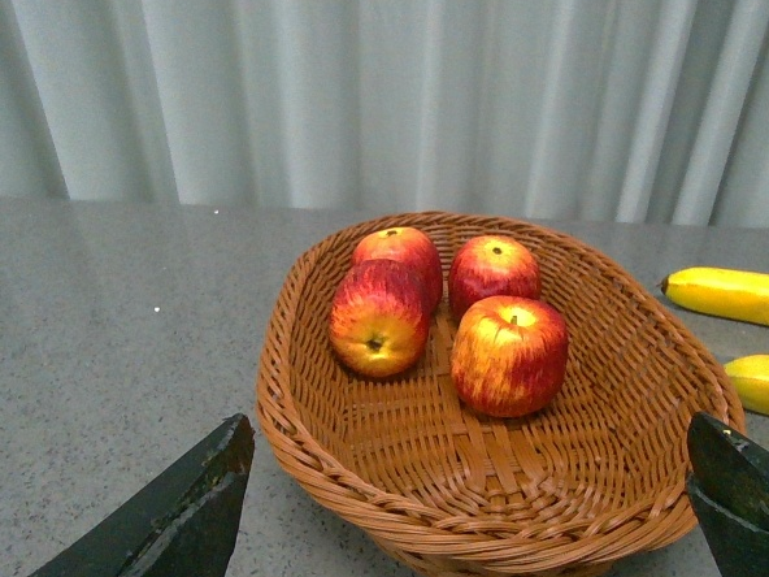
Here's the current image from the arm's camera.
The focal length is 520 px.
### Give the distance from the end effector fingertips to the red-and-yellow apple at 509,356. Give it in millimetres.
Approximately 181 millimetres.

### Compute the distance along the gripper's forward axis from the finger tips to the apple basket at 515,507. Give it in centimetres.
Approximately 9.5 centimetres.

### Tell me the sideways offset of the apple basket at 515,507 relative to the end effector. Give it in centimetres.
4.0 centimetres right.

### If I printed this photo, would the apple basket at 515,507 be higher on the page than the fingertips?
No.

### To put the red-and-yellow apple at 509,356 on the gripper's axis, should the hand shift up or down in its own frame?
Down.

